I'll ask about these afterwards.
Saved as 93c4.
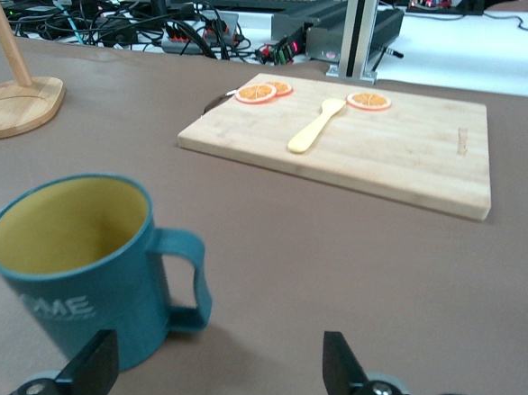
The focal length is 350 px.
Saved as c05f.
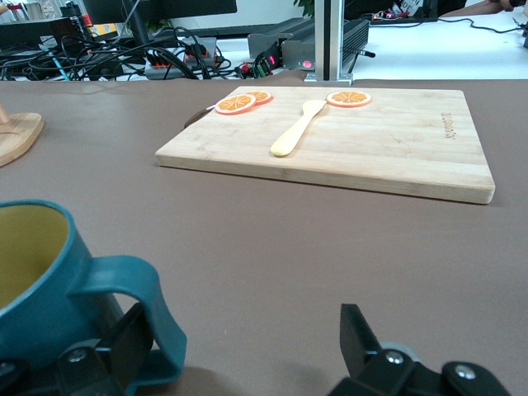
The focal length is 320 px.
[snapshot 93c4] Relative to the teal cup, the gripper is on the right.
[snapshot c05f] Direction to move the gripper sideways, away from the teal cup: right.
